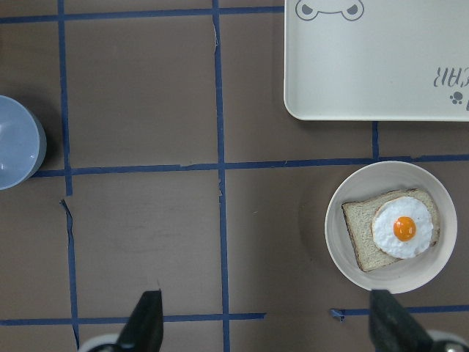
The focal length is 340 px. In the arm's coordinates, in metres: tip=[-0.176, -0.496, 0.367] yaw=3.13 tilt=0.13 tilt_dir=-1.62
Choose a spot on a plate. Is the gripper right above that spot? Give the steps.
Plate: at (396, 283)
Spot straight below the gripper: (245, 217)
Offset right in the picture ≈ 0.226 m
Offset up in the picture ≈ -0.101 m
Picture right, in the arm's axes = (cos(yaw), sin(yaw)) = (cos(3.13), sin(3.13)) = (-1.000, 0.012)
Picture up, in the arm's axes = (-sin(yaw), cos(yaw)) = (-0.012, -1.000)
Move = offset right × picture right + offset up × picture up = 0.226 × (-1.000, 0.012) + (-0.101) × (-0.012, -1.000) = (-0.225, 0.104) m
Target = tip + move = (-0.176, -0.496) + (-0.225, 0.104) = (-0.401, -0.392) m
Distance to move = √((-0.225)² + 0.104²) = 0.248 m
Lined up (within 0.02 m)? 0.248 ≥ 0.02, so no
